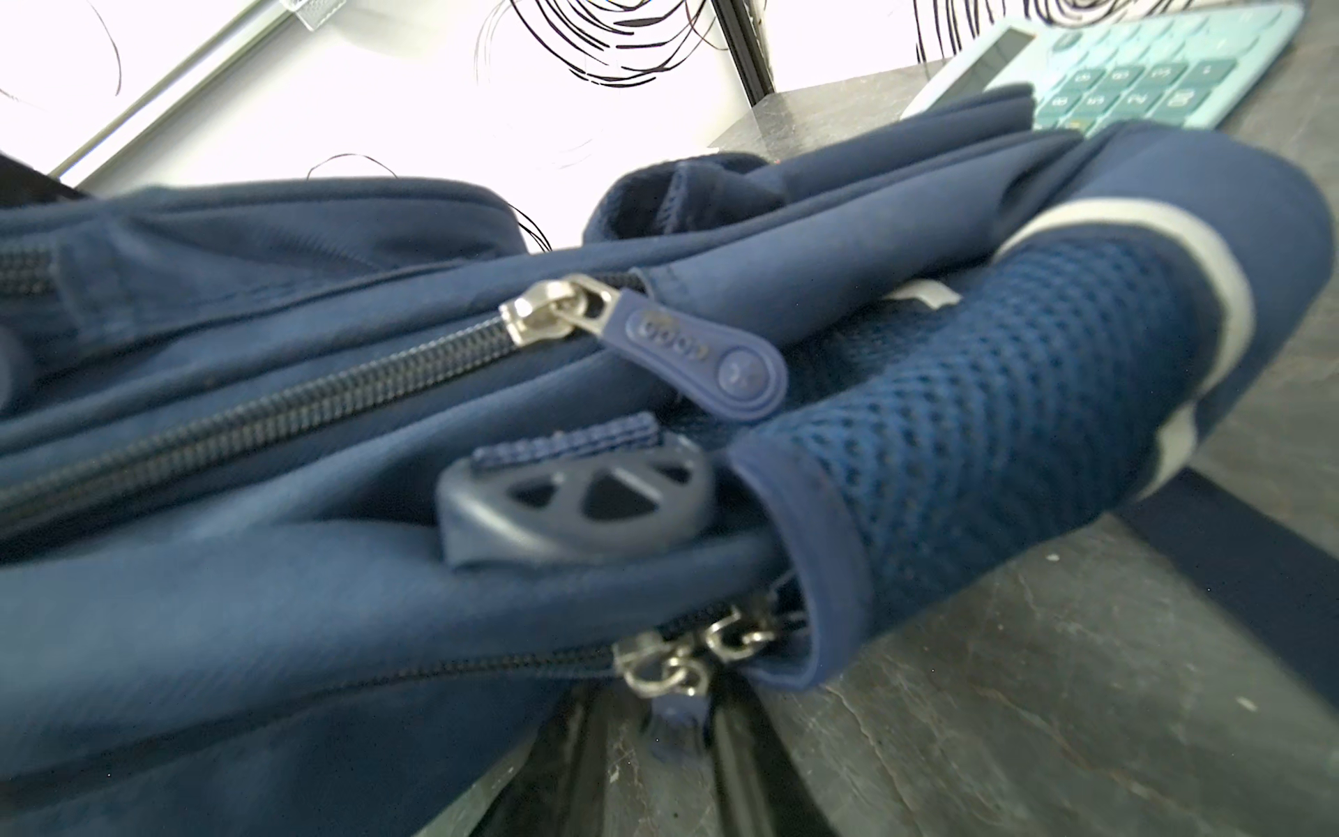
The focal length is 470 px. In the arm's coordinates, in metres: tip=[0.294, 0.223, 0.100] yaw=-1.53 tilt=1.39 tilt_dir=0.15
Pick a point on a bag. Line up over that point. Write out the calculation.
Bag: at (230, 393)
Going straight down, the gripper lands at: (801, 804)
Offset right in the image ~ -0.035 m
Offset up in the image ~ 0.021 m
Image right, in the arm's axes = (cos(yaw), sin(yaw)) = (cos(-1.53), sin(-1.53)) = (0.041, -0.999)
Image up, in the arm's axes = (-sin(yaw), cos(yaw)) = (0.999, 0.041)
Move = offset right * image right + offset up * image up = -0.035 * (0.041, -0.999) + 0.021 * (0.999, 0.041) = (0.020, 0.036) m
Target = tip + move = (0.294, 0.223) + (0.020, 0.036) = (0.314, 0.259) m
Distance to move = sqrt(0.020**2 + 0.036**2) = 0.041 m
Lined up already (within 0.02 m)? 0.041 >= 0.02, so no
